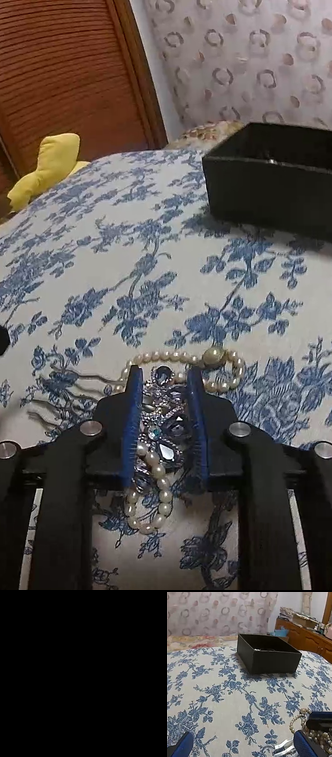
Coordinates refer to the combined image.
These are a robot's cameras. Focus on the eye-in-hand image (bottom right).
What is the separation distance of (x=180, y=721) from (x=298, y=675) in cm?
28.5

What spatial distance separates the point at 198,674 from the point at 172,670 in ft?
0.244

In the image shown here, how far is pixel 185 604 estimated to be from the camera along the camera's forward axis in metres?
1.557

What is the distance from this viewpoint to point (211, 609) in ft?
5.833

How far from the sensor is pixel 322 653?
1.382 m

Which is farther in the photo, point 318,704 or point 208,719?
point 318,704

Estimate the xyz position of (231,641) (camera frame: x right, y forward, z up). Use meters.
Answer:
(-0.180, 1.292, 0.353)

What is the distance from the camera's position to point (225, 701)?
19.9 cm

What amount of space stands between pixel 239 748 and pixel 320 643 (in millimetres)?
1663

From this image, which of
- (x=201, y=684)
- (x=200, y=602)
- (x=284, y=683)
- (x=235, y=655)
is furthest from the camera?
(x=200, y=602)

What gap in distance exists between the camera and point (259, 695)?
8.74 inches

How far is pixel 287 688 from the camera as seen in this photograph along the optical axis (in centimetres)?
25.5

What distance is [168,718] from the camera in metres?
0.150

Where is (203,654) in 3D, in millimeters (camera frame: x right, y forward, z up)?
(-130, 336, 59)

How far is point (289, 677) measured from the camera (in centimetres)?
29.5

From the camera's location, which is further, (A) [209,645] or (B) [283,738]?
(A) [209,645]

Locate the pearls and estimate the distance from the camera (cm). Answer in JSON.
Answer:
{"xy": [300, 719], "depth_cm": 18.7}

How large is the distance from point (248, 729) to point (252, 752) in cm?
3.4
